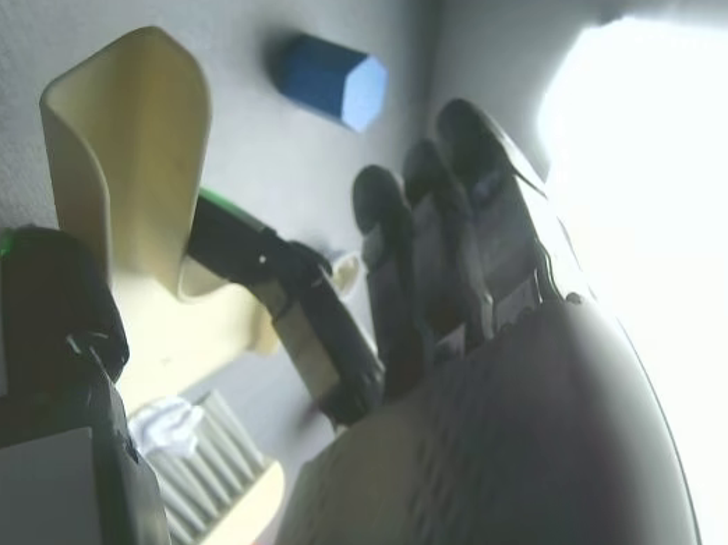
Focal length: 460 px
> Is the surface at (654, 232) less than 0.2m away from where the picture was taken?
No.
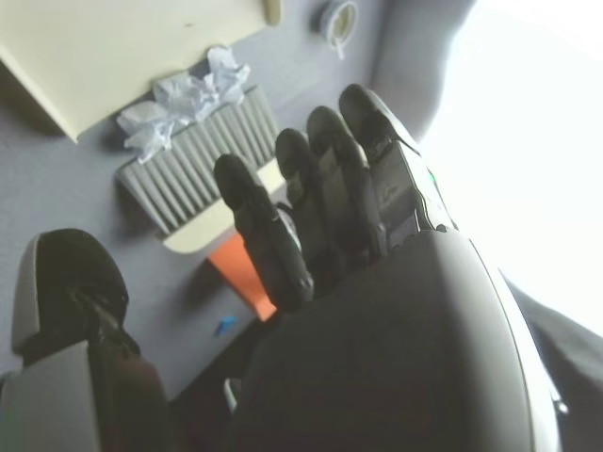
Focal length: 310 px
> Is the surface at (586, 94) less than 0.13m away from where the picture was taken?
No.
